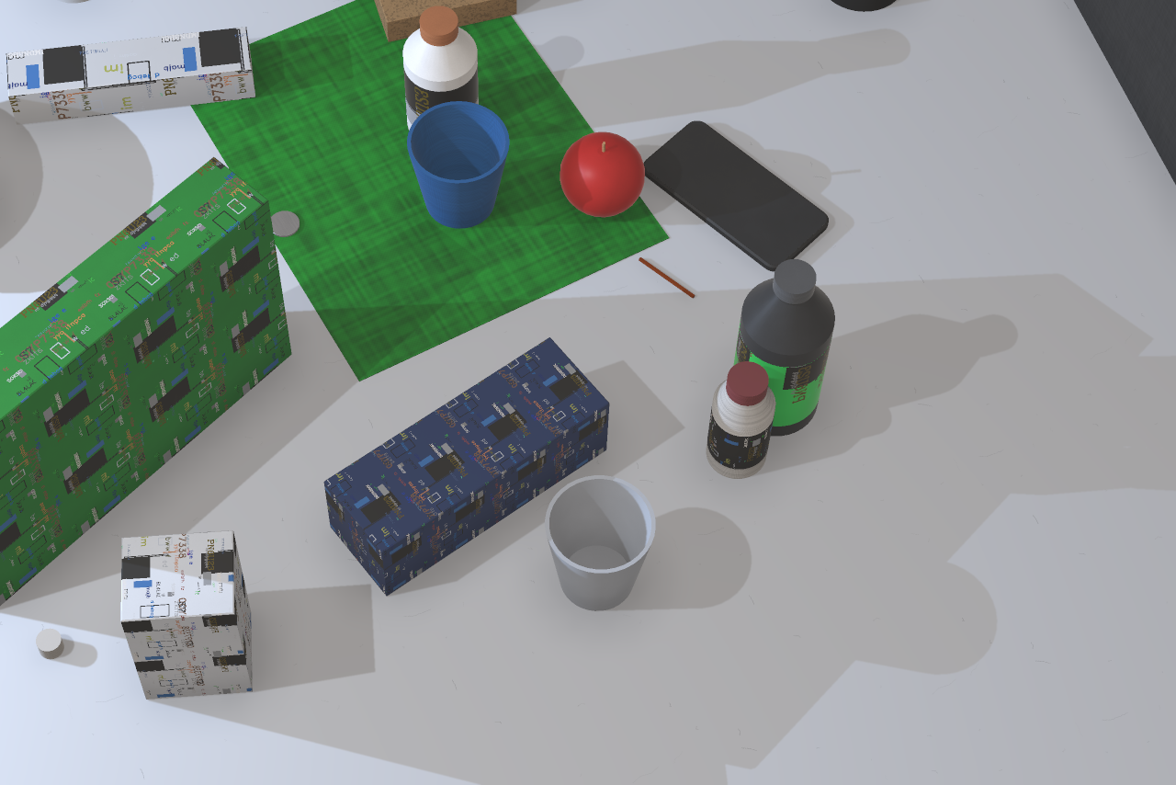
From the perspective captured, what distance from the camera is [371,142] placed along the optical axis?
194.7 centimetres

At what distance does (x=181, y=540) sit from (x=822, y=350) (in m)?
0.479

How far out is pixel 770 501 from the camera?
1.783 metres

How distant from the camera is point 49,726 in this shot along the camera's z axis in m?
1.675

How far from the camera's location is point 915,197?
193.3 cm

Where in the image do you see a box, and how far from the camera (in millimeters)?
(467,465), 1711 millimeters

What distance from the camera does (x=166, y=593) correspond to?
1589 millimetres

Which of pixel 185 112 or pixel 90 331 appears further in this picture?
pixel 185 112

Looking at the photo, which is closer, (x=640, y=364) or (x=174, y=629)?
(x=174, y=629)

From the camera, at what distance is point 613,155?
186.9 centimetres

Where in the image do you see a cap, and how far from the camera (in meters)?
[50,643], 1.693 meters

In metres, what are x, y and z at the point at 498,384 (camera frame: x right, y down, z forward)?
(-0.066, -0.006, 1.747)

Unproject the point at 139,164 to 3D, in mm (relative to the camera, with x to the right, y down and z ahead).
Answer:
(-364, -185, 1930)

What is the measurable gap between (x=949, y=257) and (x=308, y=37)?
0.567m

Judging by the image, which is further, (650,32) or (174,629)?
(650,32)

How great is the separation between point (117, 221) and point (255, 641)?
15.40 inches

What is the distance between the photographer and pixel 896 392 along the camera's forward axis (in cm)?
183.6

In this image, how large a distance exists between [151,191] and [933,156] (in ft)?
2.094

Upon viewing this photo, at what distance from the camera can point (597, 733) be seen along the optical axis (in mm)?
1683
